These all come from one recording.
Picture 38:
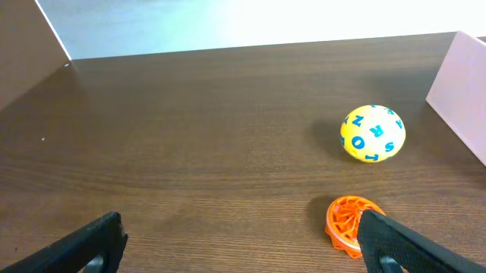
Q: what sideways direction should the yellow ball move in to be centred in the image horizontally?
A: left
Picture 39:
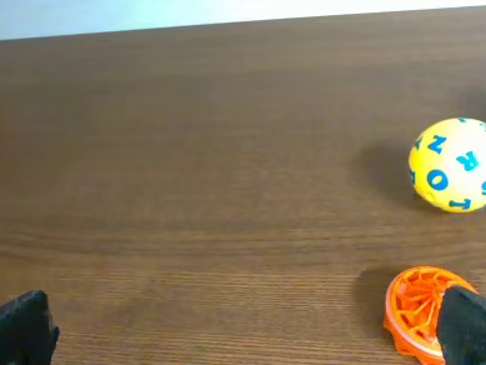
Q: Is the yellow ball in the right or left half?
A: right
